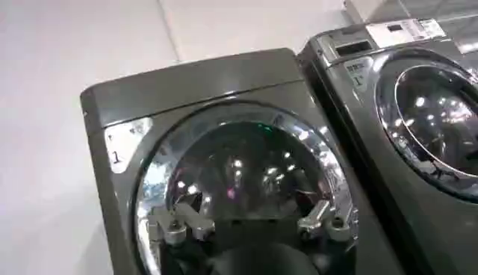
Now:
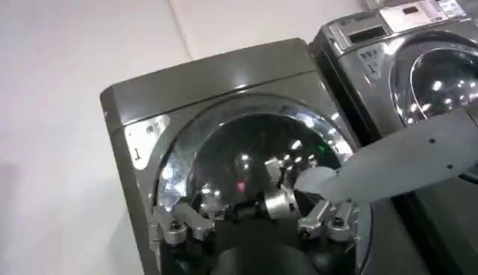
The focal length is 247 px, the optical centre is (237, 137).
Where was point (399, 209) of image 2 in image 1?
[383, 222]
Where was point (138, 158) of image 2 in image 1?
[117, 161]
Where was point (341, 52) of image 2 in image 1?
[328, 64]
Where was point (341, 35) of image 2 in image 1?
[329, 47]
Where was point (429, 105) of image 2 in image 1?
[412, 121]
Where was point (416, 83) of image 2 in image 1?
[400, 98]
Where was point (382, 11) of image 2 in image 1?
[368, 27]
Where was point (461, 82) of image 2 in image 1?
[443, 100]
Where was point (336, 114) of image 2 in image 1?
[324, 126]
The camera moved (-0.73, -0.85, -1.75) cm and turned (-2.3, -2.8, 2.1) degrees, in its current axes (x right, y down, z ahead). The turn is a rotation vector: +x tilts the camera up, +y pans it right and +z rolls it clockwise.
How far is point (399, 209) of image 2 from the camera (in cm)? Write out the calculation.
In image 1: (383, 222)
Lens distortion: small
Without the rotation = (383, 222) rotated by (2.3, 2.8, -2.1) degrees = (401, 208)
Shift in x = 401 - 399 = 2 px, too small to triangulate
Depth by eye ≈ 76.9 cm
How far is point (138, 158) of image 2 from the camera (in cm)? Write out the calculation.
In image 1: (117, 161)
Lens distortion: small
Without the rotation = (117, 161) rotated by (2.3, 2.8, -2.1) degrees = (133, 155)
Shift in x = 133 - 138 = -5 px, too small to triangulate
Depth by eye ≈ 66.1 cm
